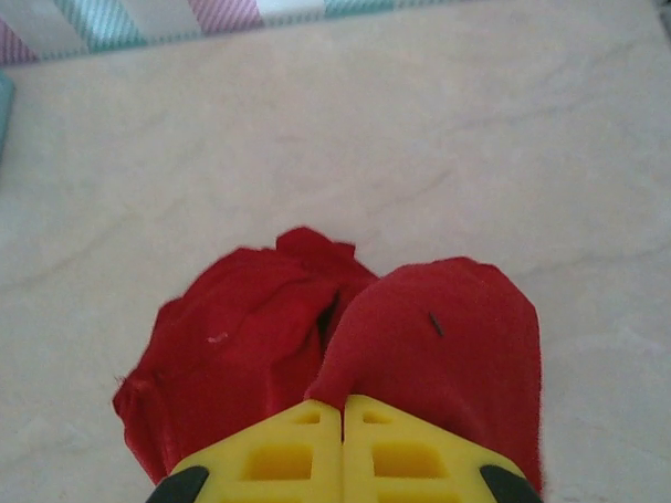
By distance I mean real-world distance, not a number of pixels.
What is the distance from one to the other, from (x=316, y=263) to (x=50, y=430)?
0.934ft

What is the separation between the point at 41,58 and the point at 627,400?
82.8 cm

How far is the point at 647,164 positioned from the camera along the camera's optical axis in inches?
15.78

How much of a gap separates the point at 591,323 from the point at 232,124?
41.7cm

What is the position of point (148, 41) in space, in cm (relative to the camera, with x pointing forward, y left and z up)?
(61.1, 26.4, 29.7)

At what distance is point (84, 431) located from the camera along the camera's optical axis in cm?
38.1

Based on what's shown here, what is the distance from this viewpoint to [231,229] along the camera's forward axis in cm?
44.5

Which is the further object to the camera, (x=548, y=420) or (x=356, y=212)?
(x=356, y=212)

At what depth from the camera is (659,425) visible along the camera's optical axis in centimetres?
31.4

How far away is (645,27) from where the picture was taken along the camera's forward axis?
0.467 meters

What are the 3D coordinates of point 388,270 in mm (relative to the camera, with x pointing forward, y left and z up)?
(399, -49, -17)

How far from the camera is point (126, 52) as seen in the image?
0.592 metres

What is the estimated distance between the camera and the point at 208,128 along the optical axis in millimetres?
508

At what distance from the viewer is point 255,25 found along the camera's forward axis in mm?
586

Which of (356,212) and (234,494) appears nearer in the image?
(234,494)

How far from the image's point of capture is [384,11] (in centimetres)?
55.4

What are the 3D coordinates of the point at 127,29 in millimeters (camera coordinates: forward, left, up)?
(597, 287, 307)

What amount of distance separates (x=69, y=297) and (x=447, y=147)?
41.7 centimetres

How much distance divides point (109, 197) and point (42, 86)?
243mm

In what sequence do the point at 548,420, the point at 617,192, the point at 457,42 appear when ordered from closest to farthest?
the point at 548,420 → the point at 617,192 → the point at 457,42

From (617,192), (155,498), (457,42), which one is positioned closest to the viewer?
(155,498)

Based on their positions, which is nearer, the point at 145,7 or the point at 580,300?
the point at 580,300

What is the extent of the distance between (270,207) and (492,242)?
0.722ft
